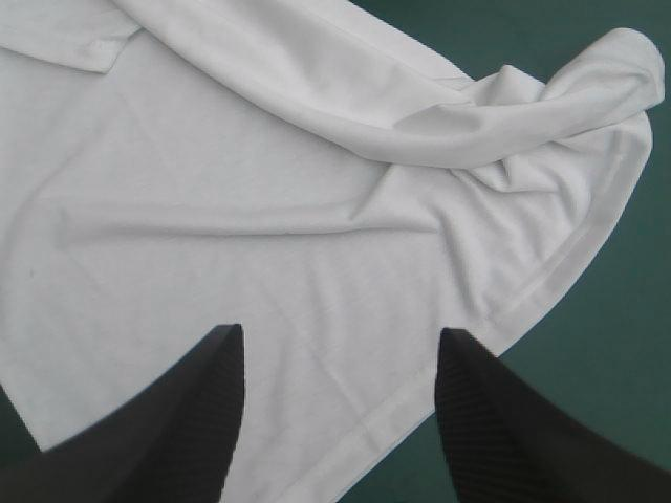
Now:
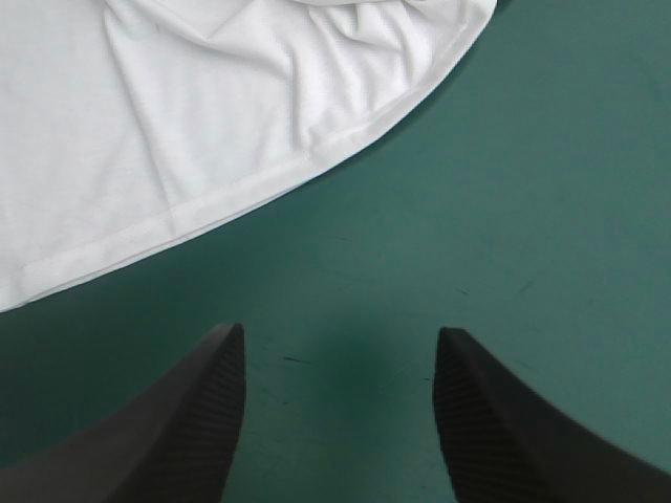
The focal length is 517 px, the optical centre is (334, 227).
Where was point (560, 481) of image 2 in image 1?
on the gripper
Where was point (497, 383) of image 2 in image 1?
on the gripper
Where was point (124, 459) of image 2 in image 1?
on the gripper
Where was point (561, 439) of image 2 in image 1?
on the gripper
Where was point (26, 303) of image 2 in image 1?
out of view
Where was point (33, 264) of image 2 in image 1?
out of view
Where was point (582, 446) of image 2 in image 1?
on the gripper
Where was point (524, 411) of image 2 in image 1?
on the gripper
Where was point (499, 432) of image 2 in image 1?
on the gripper
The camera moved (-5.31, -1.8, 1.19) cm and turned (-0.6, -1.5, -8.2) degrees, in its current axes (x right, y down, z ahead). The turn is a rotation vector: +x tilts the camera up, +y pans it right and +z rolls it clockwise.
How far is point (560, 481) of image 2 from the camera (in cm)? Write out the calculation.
Match in image 1: it moves with the camera, so can't triangulate
Depth ~ 6.4 cm
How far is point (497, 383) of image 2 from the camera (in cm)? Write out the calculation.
Match in image 1: it moves with the camera, so can't triangulate
Depth ~ 9.2 cm
